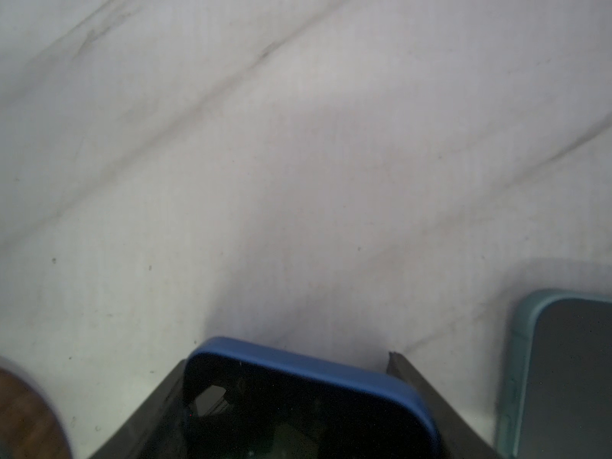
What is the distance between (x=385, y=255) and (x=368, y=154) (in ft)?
0.118

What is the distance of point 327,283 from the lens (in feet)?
0.328

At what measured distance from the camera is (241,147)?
99mm

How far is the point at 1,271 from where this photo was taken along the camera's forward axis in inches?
4.00

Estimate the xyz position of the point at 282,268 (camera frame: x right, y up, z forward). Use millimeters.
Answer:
(-10, -14, 100)

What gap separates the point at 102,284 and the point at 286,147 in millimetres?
92

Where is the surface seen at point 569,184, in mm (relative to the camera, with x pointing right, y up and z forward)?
(93, 15, 97)

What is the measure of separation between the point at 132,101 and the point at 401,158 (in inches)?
4.27

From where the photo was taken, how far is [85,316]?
0.334 ft

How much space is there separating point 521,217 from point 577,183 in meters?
0.022

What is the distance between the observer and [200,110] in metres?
0.099

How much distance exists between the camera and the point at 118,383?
0.102 m

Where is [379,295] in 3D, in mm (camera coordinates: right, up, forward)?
(27, -23, 100)

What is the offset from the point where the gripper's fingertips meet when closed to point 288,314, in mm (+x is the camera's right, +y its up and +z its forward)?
(-1, 18, 5)

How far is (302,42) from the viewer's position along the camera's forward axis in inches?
3.83

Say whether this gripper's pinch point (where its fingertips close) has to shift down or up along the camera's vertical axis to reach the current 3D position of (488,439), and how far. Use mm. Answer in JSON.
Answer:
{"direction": "down", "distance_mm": 24}

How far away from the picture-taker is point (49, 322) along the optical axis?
102mm

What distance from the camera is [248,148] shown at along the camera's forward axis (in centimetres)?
9.9

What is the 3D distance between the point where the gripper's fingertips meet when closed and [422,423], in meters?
0.044

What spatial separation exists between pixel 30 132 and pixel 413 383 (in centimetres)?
17.1

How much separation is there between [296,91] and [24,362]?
155mm

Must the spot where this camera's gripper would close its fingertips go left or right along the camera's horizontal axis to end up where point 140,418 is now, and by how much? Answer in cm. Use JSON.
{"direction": "left", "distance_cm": 3.7}
